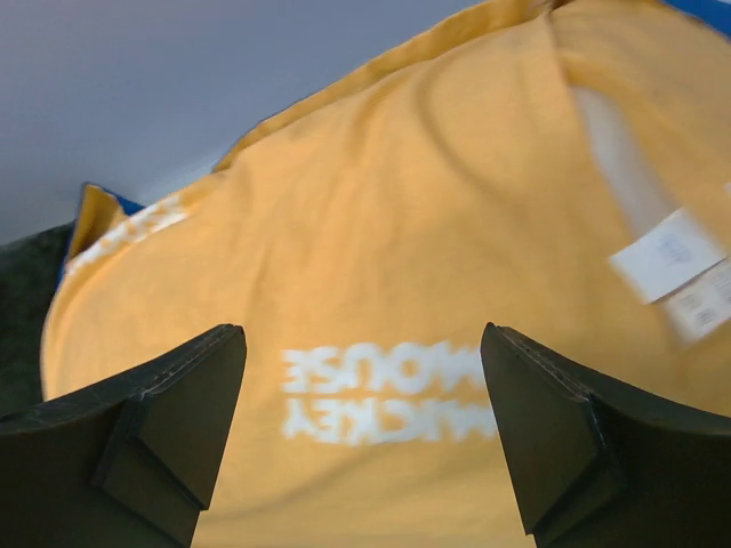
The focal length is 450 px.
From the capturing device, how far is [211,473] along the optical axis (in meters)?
0.12

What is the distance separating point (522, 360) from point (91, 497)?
93 mm

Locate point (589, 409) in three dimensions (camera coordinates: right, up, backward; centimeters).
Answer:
(3.9, -2.3, -8.0)

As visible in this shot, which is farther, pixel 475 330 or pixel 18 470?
pixel 475 330

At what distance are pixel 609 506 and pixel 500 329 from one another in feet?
0.21

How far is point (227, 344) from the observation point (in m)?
0.13

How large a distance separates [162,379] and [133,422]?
0.049 feet

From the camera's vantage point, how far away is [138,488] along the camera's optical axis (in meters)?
0.08

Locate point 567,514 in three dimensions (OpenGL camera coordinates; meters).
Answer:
(0.039, -0.047, -0.089)

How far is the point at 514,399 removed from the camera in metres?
0.12

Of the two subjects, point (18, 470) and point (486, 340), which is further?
point (486, 340)

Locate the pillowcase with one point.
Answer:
(377, 251)

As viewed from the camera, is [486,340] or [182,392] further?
[486,340]

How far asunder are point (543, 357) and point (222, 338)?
8.7cm

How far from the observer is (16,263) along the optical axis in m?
0.54

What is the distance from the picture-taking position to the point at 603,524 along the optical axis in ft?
0.25

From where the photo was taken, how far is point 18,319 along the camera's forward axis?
52.6cm

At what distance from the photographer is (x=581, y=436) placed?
82mm
